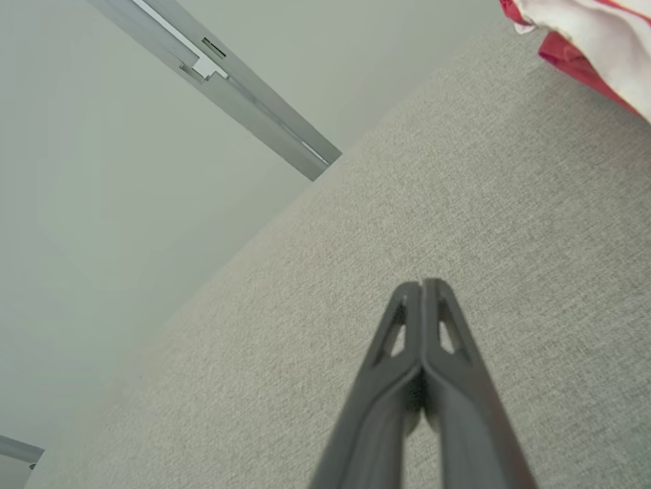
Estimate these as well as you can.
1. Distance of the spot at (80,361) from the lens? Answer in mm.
The spot at (80,361) sits about 1053 millimetres away.
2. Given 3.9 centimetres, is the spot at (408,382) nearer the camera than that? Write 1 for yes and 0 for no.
0
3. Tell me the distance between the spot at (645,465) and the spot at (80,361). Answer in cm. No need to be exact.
Around 111 centimetres.
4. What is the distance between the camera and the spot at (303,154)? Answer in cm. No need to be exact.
About 80 centimetres.
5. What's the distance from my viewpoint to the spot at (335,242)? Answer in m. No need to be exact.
About 0.33 metres from the camera.
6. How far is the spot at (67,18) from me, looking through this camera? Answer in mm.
Estimated at 671 millimetres.
